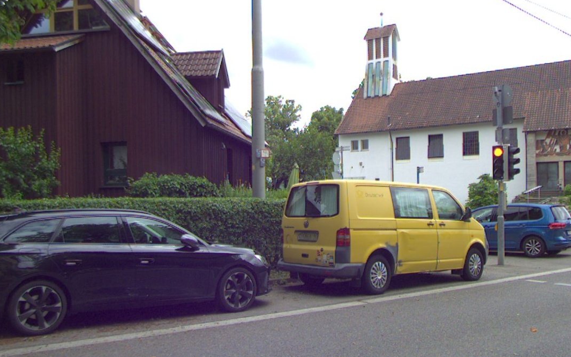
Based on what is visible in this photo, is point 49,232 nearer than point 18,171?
Yes

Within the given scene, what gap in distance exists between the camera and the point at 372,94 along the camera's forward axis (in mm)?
59342

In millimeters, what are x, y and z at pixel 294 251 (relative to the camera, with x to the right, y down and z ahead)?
(153, 1262, 9462)

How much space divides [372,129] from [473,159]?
10.5 metres

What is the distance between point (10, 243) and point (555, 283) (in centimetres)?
906

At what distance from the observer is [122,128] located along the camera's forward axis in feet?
53.6

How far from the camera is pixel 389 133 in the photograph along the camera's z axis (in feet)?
178

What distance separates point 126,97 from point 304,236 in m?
9.41

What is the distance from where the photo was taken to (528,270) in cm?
1181

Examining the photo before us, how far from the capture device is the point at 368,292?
893 centimetres

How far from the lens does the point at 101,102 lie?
1648 centimetres

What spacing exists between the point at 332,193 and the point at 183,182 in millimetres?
7193

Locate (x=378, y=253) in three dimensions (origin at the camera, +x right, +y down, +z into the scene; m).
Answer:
(1.65, 1.27, 9.35)

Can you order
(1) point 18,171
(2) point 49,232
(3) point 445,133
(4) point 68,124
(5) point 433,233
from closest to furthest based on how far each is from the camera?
1. (2) point 49,232
2. (5) point 433,233
3. (1) point 18,171
4. (4) point 68,124
5. (3) point 445,133

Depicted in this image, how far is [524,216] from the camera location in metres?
16.3

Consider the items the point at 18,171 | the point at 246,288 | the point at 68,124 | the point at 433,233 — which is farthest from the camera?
the point at 68,124

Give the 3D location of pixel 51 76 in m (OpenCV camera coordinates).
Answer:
(-6.87, -2.85, 15.35)

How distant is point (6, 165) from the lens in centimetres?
1396

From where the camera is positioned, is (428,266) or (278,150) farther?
(278,150)

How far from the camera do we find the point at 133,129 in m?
16.3

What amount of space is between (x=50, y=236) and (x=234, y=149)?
13824 millimetres

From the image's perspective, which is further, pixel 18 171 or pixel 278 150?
pixel 278 150

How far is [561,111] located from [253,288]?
4518cm
